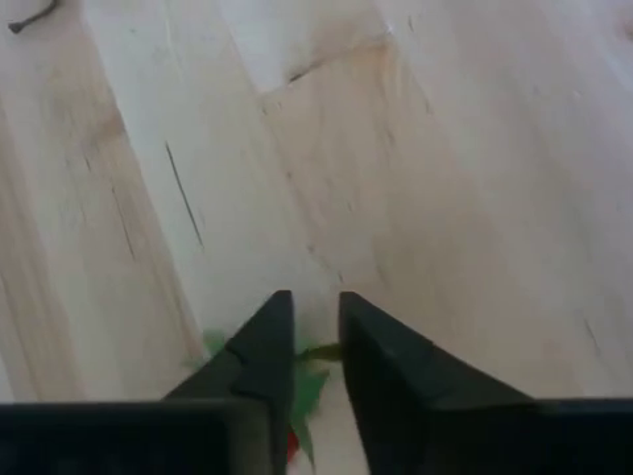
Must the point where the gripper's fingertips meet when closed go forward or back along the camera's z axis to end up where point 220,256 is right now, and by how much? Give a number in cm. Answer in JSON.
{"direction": "forward", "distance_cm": 2.1}

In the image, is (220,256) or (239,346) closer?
(239,346)

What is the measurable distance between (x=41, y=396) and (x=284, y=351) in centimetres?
11.0

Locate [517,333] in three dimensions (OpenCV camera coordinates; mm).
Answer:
(51, 24, 114)

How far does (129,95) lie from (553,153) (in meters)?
0.131

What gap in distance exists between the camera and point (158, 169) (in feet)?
0.451

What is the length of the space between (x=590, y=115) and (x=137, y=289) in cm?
13.8

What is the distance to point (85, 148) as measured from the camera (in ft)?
0.471

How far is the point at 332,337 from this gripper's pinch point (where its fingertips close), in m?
0.016

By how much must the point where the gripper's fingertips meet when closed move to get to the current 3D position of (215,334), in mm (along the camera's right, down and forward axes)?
(-33, 11, 18)

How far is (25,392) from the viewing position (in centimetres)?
13.7

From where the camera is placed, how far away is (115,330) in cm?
13.4

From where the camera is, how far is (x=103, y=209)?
0.140 m

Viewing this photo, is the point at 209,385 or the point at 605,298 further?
the point at 605,298

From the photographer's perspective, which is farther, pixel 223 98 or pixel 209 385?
pixel 223 98

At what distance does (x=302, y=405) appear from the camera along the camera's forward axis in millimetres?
119

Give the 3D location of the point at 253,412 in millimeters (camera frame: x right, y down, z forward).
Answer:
(-6, 17, 41)

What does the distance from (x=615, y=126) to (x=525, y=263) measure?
0.137 ft

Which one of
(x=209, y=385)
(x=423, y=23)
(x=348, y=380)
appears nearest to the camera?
(x=209, y=385)

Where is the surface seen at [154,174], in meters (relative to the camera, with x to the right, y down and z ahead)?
(-0.053, -0.021, 0.137)

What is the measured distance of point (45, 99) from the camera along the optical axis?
0.149m

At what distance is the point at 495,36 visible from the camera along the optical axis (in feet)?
0.404

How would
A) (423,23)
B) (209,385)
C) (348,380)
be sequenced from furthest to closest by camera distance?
(423,23), (348,380), (209,385)

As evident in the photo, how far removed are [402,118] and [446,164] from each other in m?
0.018

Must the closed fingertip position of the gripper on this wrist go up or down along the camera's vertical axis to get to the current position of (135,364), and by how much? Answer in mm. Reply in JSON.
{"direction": "down", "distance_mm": 22}

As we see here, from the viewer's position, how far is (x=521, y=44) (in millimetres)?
122

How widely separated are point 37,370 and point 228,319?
0.071 meters
